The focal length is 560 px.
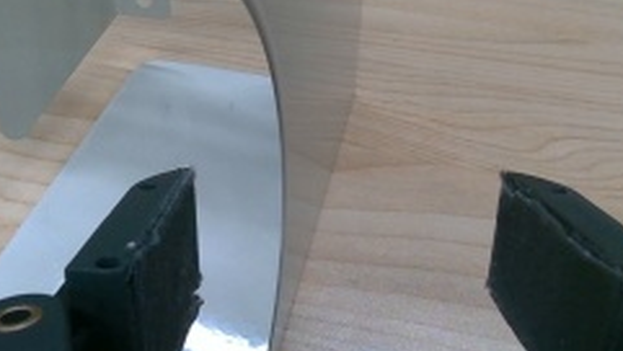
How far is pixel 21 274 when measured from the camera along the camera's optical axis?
0.15m

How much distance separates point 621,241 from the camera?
76 millimetres

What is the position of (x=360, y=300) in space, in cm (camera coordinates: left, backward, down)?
(-1.3, -15.2, 3.4)

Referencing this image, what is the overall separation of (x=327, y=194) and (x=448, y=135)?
53 mm

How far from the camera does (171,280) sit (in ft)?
0.27

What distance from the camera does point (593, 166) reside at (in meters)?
0.19

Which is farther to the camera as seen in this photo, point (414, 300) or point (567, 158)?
point (567, 158)

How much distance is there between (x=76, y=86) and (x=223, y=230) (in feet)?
0.32

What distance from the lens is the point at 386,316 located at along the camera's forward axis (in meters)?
0.15

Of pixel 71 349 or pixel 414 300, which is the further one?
pixel 414 300

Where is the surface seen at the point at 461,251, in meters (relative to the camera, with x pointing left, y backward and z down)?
(-0.044, -0.164, 0.022)

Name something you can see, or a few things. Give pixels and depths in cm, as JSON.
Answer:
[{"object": "shiny base plate", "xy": [94, 189], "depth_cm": 17.9}]

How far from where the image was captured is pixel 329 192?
0.589ft

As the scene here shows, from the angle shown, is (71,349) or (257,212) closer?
(71,349)

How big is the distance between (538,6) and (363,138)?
128mm

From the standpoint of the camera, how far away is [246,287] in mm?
154

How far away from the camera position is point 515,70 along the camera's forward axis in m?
0.23
